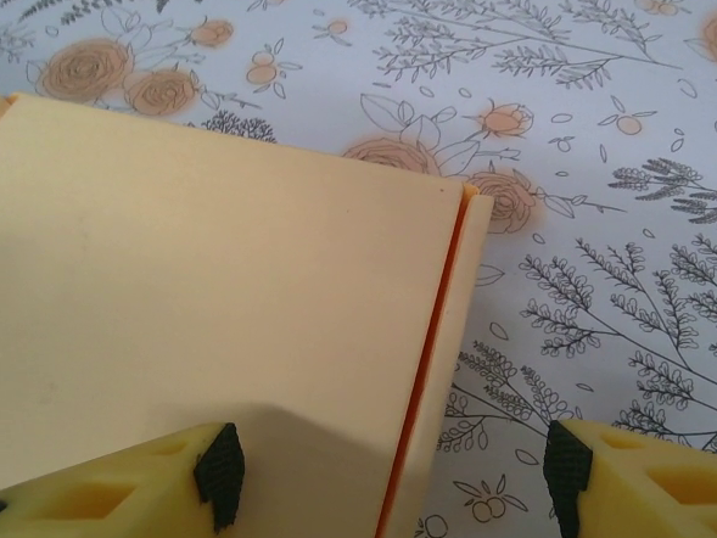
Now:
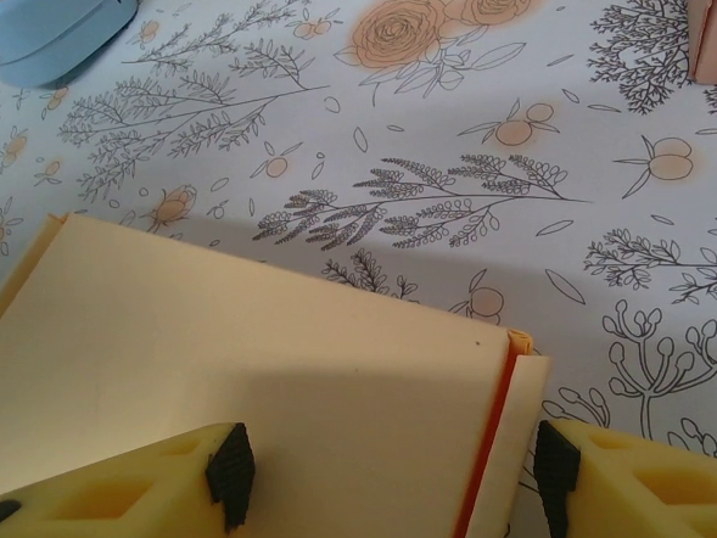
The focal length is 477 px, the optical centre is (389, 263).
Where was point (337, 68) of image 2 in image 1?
[690, 55]
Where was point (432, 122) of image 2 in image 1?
out of view
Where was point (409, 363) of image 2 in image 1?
out of view
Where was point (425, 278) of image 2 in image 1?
out of view
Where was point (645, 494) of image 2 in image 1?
on the gripper
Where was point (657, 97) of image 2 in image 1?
out of view
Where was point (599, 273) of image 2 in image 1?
out of view
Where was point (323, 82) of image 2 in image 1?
[674, 62]
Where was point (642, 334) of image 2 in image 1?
out of view
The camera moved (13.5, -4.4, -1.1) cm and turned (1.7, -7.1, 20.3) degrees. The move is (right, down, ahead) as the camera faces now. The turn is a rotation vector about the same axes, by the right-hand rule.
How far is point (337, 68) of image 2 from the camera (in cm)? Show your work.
Same point in image 1: (690, 55)
Lens distortion: small
Corrected for the turn = (690, 55) rotated by (-1.7, 7.1, -20.3) degrees = (675, -52)
Disparity in x = 675 - 337 = 338 px
Pixels from centre = 675 - 389 = 286 px
Depth = (focal length · move right - pixels from centre · move ahead) / disparity = (477 · 13.5 - 286 · (-1.1)) / 338 = (6439.5 - (-314.6)) / 338 = 6754.1 / 338 = 20.0 cm
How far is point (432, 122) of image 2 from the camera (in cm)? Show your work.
Same point in image 1: out of view, so can't triangulate
Depth by eye ≈ 17.0 cm
